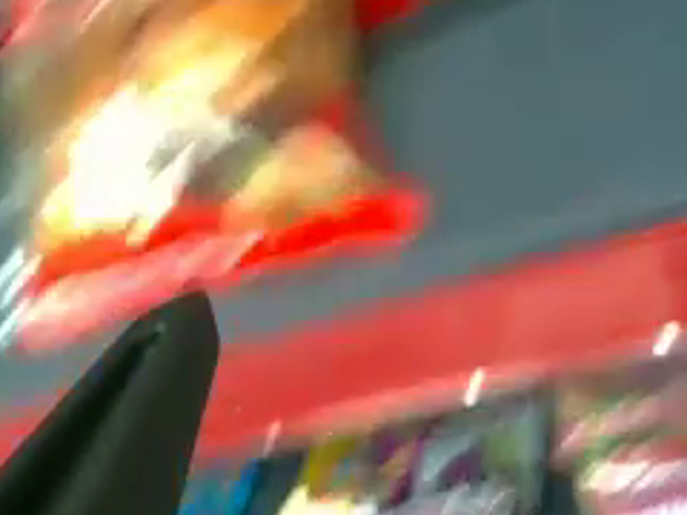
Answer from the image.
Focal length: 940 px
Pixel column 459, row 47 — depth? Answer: Close to 389 millimeters.
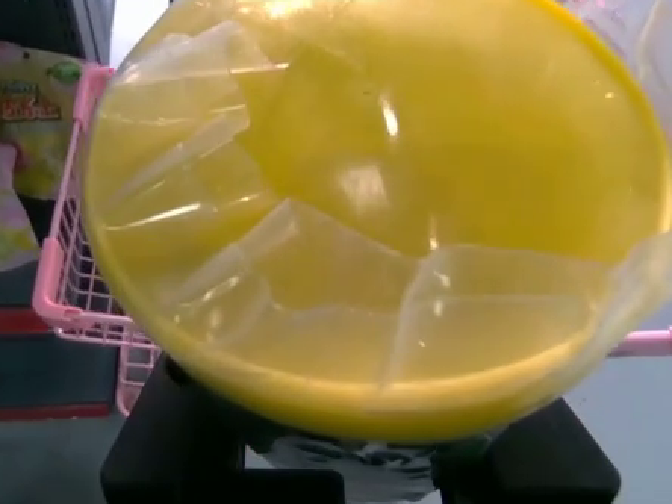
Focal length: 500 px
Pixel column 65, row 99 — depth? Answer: Close to 585 millimeters.
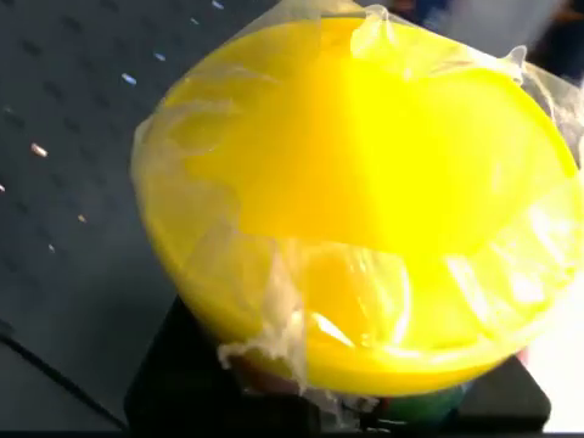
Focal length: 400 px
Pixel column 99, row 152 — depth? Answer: Close to 271 millimeters.
